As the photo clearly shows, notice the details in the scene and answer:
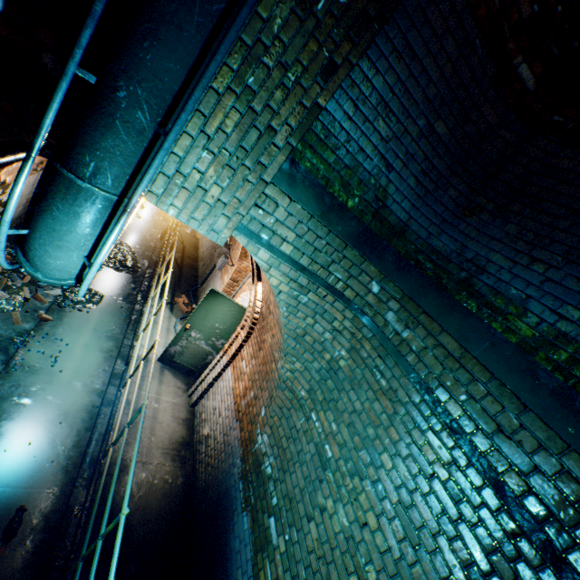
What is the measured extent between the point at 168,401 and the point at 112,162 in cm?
502

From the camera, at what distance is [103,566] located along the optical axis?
333 centimetres

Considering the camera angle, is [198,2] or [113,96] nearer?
[198,2]

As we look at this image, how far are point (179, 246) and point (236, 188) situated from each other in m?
9.75

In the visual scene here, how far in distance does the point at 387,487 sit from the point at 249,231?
253 centimetres

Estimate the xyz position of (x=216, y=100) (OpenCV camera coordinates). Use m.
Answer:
(-0.52, -1.34, 2.04)

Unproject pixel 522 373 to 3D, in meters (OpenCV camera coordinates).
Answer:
(1.68, 0.60, 2.09)

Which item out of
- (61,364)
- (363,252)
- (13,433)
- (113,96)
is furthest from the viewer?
(61,364)

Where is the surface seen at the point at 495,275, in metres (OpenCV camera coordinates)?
(1.82, -0.12, 2.57)

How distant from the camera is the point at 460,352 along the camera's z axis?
2496 millimetres

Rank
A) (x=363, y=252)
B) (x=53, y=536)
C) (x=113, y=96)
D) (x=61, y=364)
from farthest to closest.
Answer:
(x=61, y=364) > (x=53, y=536) > (x=363, y=252) > (x=113, y=96)

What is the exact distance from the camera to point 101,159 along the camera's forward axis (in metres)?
1.64

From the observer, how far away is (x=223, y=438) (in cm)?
459

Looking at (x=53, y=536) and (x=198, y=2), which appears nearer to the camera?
(x=198, y=2)

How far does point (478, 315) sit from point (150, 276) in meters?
9.87

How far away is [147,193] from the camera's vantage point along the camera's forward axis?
2.25 meters

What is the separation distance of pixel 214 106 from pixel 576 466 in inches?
128

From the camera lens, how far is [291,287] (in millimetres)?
3191

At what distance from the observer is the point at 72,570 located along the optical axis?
3113mm

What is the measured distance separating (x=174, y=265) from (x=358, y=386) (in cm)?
834

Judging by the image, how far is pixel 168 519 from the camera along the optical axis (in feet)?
13.4

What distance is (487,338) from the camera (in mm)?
2371

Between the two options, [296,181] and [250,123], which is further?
[296,181]
